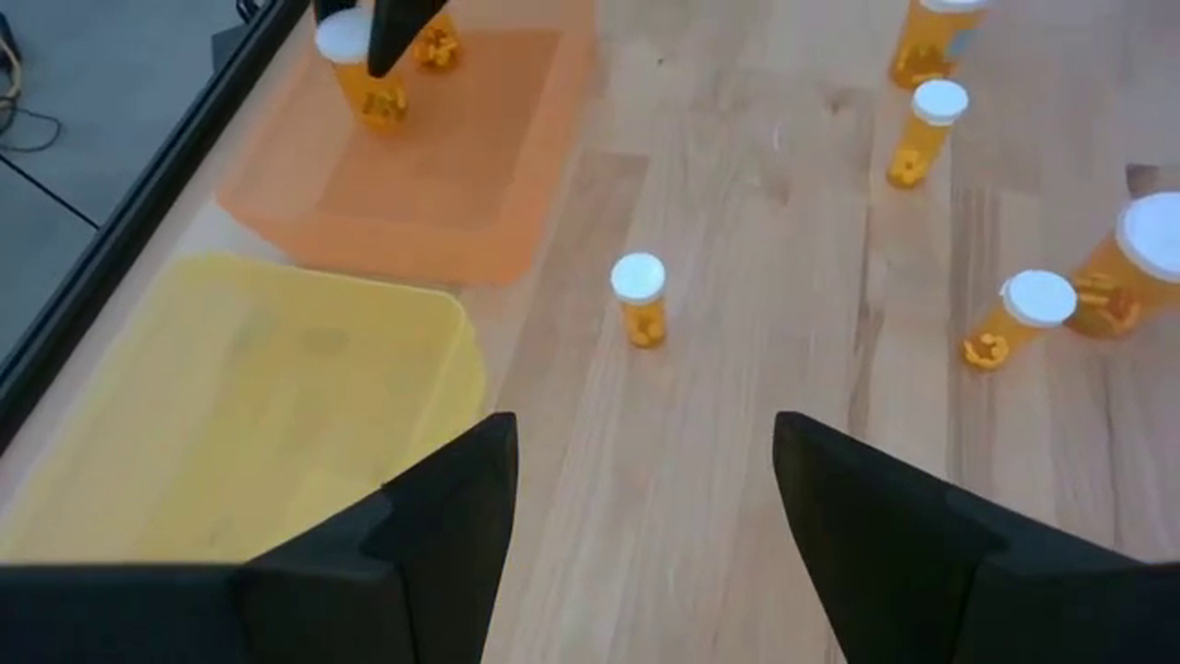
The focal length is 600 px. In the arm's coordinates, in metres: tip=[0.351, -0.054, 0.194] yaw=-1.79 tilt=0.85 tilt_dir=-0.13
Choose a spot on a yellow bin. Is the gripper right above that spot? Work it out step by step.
Yellow bin: at (288, 379)
Going straight down, the gripper lands at: (660, 576)
Offset right in the picture: about -0.219 m
Offset up in the picture: about 0.116 m
Picture right, in the arm's axes = (cos(yaw), sin(yaw)) = (cos(-1.79), sin(-1.79)) = (-0.217, -0.976)
Picture up, in the arm's axes = (-sin(yaw), cos(yaw)) = (0.976, -0.217)
Move = offset right * picture right + offset up * picture up = -0.219 * (-0.217, -0.976) + 0.116 * (0.976, -0.217) = (0.161, 0.189) m
New position = tip + move = (0.351, -0.054) + (0.161, 0.189) = (0.512, 0.135) m
Distance to move = sqrt(0.161^2 + 0.189^2) = 0.248 m
Lined up (within 0.02 m)? 0.248 >= 0.02, so no
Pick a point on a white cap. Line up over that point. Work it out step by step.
White cap: at (1149, 224)
Going straight down, the gripper lands at: (660, 576)
Offset right in the picture: about 0.225 m
Offset up in the picture: about 0.133 m
Picture right, in the arm's axes = (cos(yaw), sin(yaw)) = (cos(-1.79), sin(-1.79)) = (-0.217, -0.976)
Picture up, in the arm's axes = (-sin(yaw), cos(yaw)) = (0.976, -0.217)
Move = offset right * picture right + offset up * picture up = 0.225 * (-0.217, -0.976) + 0.133 * (0.976, -0.217) = (0.081, -0.248) m
New position = tip + move = (0.351, -0.054) + (0.081, -0.248) = (0.432, -0.302) m
Distance to move = sqrt(0.081^2 + (-0.248)^2) = 0.261 m
Lined up before moving (within 0.02 m)? 0.261 >= 0.02, so no
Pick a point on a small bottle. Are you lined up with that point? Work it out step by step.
Small bottle: at (1035, 307)
Going straight down, the gripper lands at: (660, 576)
Offset right in the picture: about 0.170 m
Offset up in the picture: about 0.098 m
Picture right, in the arm's axes = (cos(yaw), sin(yaw)) = (cos(-1.79), sin(-1.79)) = (-0.217, -0.976)
Picture up, in the arm's axes = (-sin(yaw), cos(yaw)) = (0.976, -0.217)
Move = offset right * picture right + offset up * picture up = 0.170 * (-0.217, -0.976) + 0.098 * (0.976, -0.217) = (0.059, -0.187) m
New position = tip + move = (0.351, -0.054) + (0.059, -0.187) = (0.410, -0.241) m
Distance to move = sqrt(0.059^2 + (-0.187)^2) = 0.196 m
Lined up (within 0.02 m)? 0.196 >= 0.02, so no
